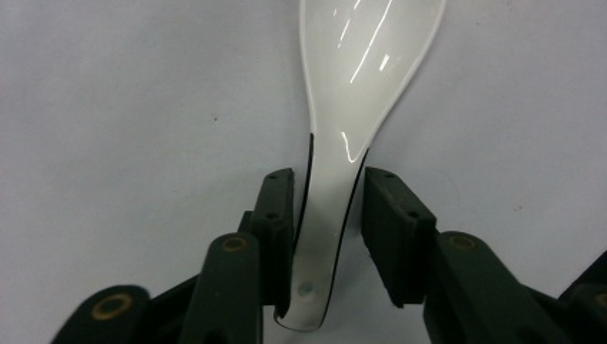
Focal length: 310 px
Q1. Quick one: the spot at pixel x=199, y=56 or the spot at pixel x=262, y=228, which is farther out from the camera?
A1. spot at pixel x=199, y=56

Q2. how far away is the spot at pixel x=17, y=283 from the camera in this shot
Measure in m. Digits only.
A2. 0.109

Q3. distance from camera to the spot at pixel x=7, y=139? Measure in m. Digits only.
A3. 0.106

